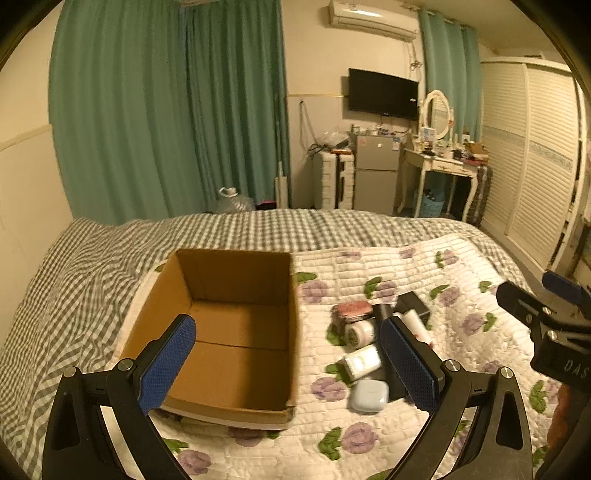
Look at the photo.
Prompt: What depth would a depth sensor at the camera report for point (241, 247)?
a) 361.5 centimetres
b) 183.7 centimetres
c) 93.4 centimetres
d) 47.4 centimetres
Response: d)

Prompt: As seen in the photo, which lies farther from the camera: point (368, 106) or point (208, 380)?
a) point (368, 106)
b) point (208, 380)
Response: a)

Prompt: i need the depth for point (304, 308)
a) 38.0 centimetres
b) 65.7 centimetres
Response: a)

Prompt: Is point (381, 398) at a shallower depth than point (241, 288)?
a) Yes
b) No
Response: a)

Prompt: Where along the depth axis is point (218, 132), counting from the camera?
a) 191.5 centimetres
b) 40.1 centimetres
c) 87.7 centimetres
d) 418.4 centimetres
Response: a)

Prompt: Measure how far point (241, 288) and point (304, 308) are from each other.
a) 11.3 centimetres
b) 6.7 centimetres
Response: a)

